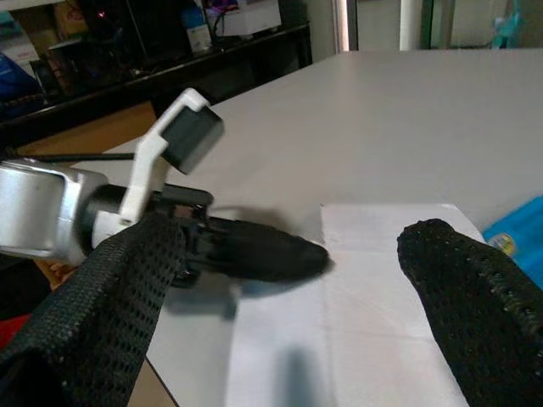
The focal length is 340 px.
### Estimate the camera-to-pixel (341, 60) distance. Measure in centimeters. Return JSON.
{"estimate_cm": 76.5}

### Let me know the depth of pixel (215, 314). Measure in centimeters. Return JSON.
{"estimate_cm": 21.3}

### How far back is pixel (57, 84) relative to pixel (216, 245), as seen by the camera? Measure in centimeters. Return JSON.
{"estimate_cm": 91.8}

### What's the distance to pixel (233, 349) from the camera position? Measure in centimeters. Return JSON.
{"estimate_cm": 18.5}

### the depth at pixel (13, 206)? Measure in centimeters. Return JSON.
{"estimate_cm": 17.5}

